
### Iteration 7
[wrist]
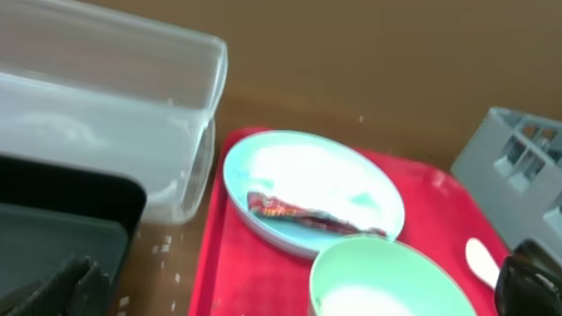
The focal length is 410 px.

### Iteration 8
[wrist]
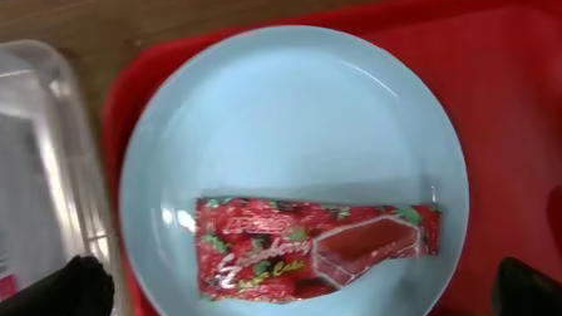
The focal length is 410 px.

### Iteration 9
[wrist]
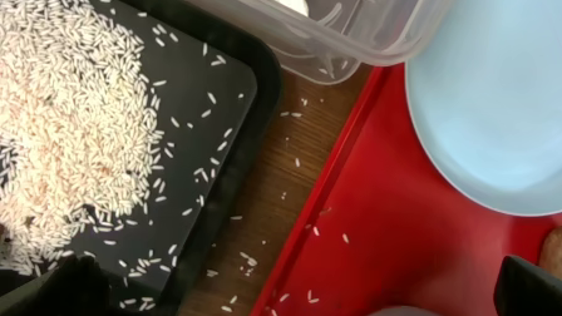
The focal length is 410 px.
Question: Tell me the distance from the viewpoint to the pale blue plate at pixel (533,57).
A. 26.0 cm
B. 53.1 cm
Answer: A

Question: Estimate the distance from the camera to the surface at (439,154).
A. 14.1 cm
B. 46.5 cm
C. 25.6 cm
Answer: C

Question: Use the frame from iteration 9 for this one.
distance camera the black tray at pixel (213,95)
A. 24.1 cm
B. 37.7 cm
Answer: A

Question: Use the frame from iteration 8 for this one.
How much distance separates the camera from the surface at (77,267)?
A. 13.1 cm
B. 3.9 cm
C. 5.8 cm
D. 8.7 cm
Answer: D

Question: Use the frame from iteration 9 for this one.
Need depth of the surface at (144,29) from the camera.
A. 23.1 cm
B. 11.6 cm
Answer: A

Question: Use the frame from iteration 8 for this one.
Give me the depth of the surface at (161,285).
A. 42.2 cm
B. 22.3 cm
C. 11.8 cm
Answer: B

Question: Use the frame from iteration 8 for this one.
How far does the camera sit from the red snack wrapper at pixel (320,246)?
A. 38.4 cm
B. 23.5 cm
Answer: B

